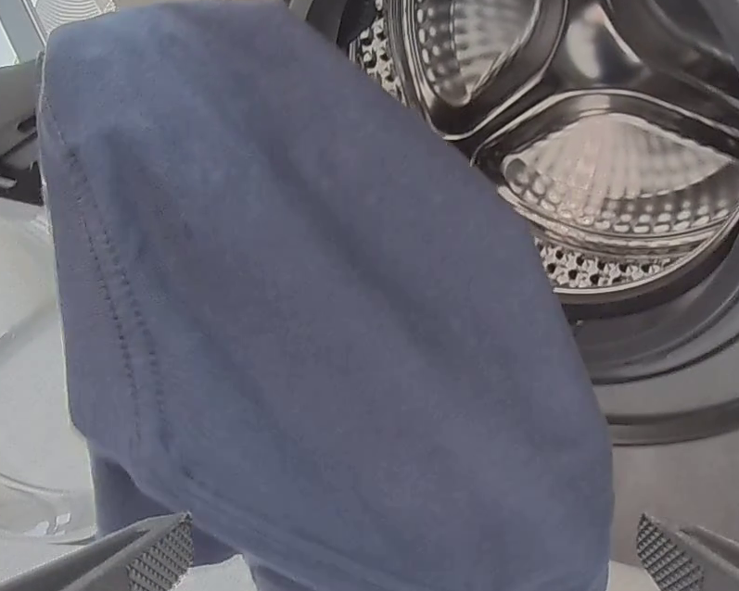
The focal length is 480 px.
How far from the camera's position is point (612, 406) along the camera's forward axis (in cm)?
30.9

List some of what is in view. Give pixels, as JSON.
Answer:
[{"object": "blue garment", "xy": [325, 348]}]

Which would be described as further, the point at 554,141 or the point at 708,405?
the point at 554,141

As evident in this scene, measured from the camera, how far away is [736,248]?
0.20m

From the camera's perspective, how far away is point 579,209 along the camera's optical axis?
0.53 metres

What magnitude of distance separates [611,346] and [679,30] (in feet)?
1.03

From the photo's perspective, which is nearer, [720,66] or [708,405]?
[708,405]

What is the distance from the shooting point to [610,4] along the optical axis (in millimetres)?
375

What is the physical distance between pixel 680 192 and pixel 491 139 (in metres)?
0.23

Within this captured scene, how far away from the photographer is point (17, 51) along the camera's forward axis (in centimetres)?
206.6

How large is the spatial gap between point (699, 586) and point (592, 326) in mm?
270

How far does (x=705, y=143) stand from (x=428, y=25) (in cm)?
34.5

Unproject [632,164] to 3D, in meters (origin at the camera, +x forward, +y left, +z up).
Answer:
(0.473, -0.289, 0.144)

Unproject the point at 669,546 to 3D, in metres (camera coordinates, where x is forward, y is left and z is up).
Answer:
(0.083, -0.062, -0.054)

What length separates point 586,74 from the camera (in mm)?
444

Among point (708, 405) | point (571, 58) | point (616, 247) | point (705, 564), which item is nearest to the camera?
point (705, 564)

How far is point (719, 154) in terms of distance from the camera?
406 mm

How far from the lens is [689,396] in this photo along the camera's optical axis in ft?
0.87
